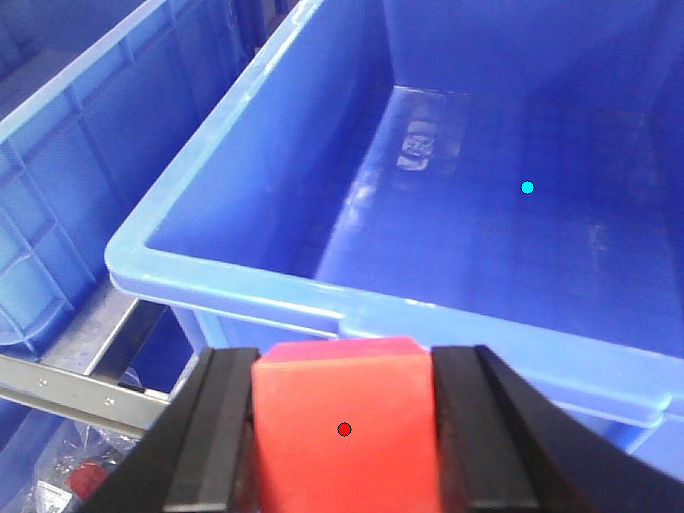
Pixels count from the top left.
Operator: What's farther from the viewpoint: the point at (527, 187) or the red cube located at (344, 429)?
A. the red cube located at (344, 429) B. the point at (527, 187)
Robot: B
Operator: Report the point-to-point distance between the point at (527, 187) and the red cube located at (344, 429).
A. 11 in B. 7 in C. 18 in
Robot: C
